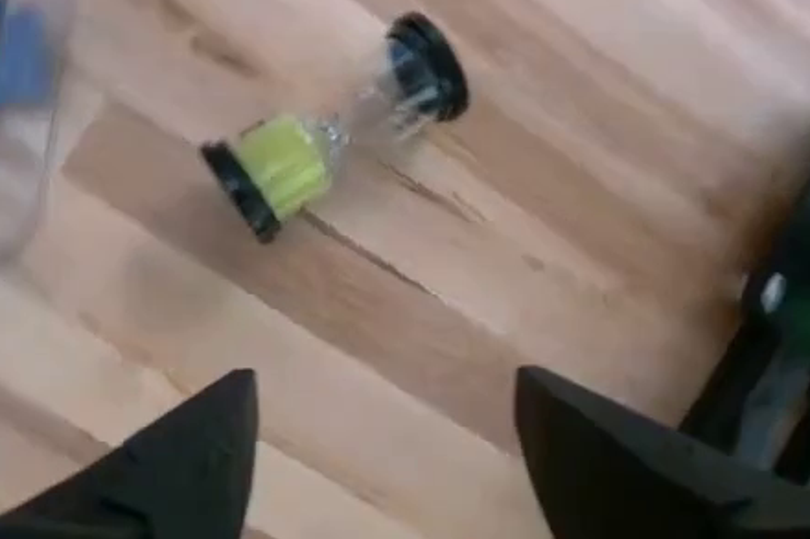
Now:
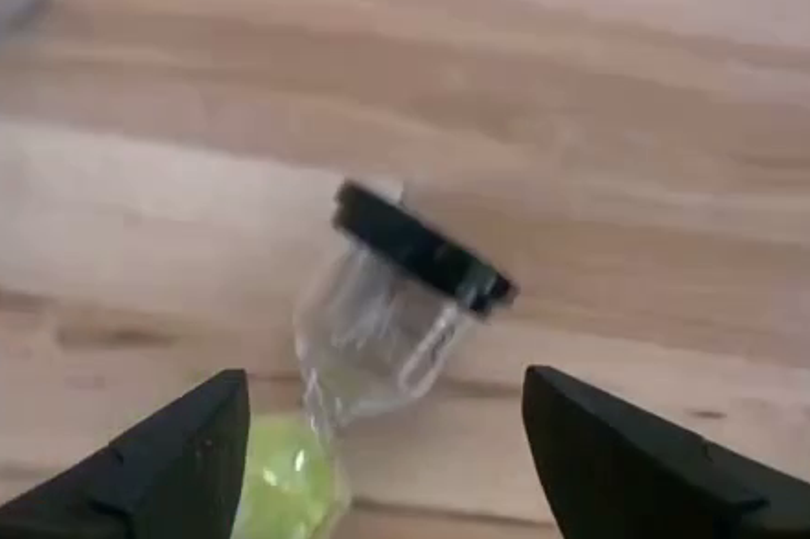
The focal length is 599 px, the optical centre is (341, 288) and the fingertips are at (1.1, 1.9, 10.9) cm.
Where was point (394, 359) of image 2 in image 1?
[391, 104]
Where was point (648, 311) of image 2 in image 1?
[520, 184]
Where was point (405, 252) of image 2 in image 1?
[424, 42]
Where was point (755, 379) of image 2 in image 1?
[567, 255]
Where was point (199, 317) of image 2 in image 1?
[280, 70]
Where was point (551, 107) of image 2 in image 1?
[517, 51]
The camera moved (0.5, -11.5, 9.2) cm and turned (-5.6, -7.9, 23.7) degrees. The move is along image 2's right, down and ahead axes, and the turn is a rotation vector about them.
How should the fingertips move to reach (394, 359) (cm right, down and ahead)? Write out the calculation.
Match in image 1: (391, 104)
Lens distortion: small
Corrected for the turn = (391, 104) rotated by (5.6, 7.9, -23.7) degrees = (381, 14)
Parallax in y = 14 - 359 = -345 px
Pixels from centre = 14 - 288 = -274 px
Depth = (focal length * move down - pixels from centre * move ahead) / parallax = (599 * (-11.5) - (-274) * 9.2) / (-345) = (-6888.5 - (-2520.8)) / (-345) = -4367.7 / (-345) = 12.7 cm
Right of the camera = (x - centre x) * depth / focal length = (394 - 341) * 12.7 / 599 = 1.1 cm
Down from the camera = (y - centre y) * depth / focal length = (359 - 288) * 12.7 / 599 = 1.5 cm
From the fingertips = (right, down, depth) - fingertips = (1.1, 1.5, 12.7) - (1.1, 1.9, 10.9) = (0.0, -0.4, 1.8) cm
Is that point where the fingertips would close? no
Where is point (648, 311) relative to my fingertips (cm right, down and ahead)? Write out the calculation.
Match in image 1: (520, 184)
Lens distortion: small
Corrected for the turn = (520, 184) rotated by (5.6, 7.9, -23.7) degrees = (543, 31)
Parallax in y = 31 - 311 = -280 px
Pixels from centre = 31 - 288 = -257 px
Depth = (focal length * move down - pixels from centre * move ahead) / parallax = (599 * (-11.5) - (-257) * 9.2) / (-280) = (-6888.5 - (-2364.4)) / (-280) = -4524.1 / (-280) = 16.2 cm
Right of the camera = (x - centre x) * depth / focal length = (648 - 341) * 16.2 / 599 = 8.3 cm
Down from the camera = (y - centre y) * depth / focal length = (311 - 288) * 16.2 / 599 = 0.6 cm
From the fingertips = (right, down, depth) - fingertips = (8.3, 0.6, 16.2) - (1.1, 1.9, 10.9) = (7.2, -1.3, 5.3) cm
Is that point where the fingertips would close? no
